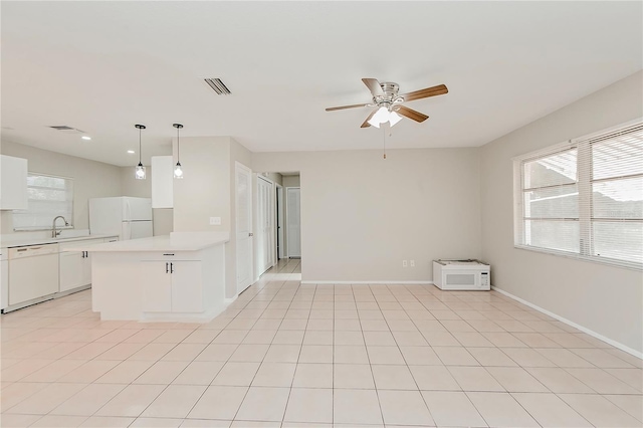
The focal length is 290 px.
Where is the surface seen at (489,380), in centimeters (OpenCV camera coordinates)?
(129, 128, 224)

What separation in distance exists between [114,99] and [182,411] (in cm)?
286

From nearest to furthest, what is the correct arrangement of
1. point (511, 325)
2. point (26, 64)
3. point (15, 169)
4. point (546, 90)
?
point (26, 64), point (546, 90), point (511, 325), point (15, 169)

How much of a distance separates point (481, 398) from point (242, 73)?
3.01 metres

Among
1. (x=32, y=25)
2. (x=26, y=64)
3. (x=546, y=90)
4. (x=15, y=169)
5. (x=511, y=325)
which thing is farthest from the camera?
(x=15, y=169)

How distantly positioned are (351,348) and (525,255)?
2.93 m

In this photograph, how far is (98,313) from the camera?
3.86 meters

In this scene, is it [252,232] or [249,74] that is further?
[252,232]

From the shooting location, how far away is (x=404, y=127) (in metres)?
4.00

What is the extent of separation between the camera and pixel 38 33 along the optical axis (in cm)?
183

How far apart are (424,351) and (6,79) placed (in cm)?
433

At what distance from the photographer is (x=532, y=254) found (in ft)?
12.8

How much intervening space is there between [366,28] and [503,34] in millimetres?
912

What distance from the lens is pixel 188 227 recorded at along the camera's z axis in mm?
4367

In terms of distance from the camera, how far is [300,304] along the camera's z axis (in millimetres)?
4188

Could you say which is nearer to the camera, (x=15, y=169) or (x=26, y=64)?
(x=26, y=64)

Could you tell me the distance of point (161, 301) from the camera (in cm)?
357

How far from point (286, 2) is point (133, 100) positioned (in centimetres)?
217

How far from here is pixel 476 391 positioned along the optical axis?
2.11 m

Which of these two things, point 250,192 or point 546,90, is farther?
point 250,192

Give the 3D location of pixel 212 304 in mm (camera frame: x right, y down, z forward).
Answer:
(-1454, 1212, 3898)

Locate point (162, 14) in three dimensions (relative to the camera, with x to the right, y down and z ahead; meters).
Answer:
(-0.91, -1.14, 1.67)

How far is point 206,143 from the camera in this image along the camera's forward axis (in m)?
4.32
